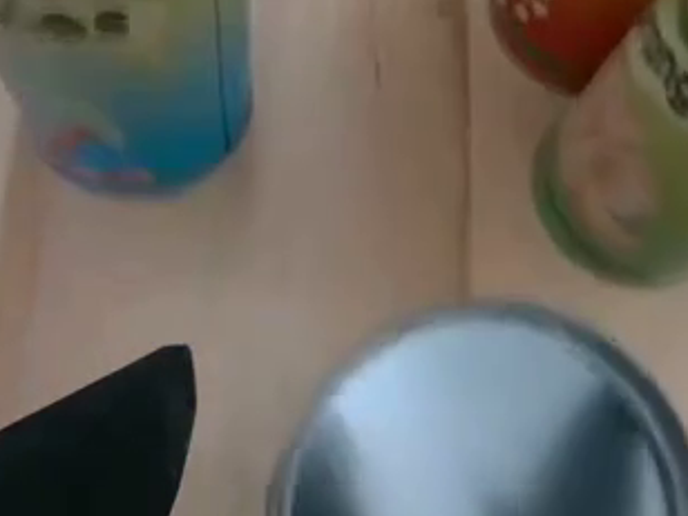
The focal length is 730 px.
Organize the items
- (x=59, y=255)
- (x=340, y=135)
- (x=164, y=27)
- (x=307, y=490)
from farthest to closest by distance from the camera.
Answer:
(x=340, y=135), (x=59, y=255), (x=164, y=27), (x=307, y=490)

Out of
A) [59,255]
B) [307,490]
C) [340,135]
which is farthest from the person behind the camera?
[340,135]

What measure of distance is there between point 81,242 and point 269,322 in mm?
58

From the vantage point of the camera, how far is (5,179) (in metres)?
0.21

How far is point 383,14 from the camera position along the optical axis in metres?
0.25

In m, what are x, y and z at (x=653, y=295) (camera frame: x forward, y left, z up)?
(0.227, -0.100, -0.012)

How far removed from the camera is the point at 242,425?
0.20m

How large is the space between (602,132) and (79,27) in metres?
0.13

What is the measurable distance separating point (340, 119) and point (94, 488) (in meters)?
0.17

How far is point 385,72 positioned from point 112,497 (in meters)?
0.18

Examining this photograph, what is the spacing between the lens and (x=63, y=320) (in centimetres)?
20.5

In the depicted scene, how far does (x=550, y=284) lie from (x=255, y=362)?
0.09m

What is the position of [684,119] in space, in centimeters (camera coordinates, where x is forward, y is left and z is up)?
(15.5, -7.6, 3.1)

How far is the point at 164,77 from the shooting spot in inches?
6.33

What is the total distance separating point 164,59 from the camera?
0.15 meters

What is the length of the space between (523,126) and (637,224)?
62 mm

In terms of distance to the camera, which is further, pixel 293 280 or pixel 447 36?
pixel 447 36

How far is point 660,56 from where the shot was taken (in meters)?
0.16

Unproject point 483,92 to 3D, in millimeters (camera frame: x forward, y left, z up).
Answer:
(242, -48, 56)

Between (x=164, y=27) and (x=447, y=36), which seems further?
(x=447, y=36)

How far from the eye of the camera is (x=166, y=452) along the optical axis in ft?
0.32

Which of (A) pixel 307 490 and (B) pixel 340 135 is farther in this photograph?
(B) pixel 340 135

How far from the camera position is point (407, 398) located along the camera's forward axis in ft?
0.37
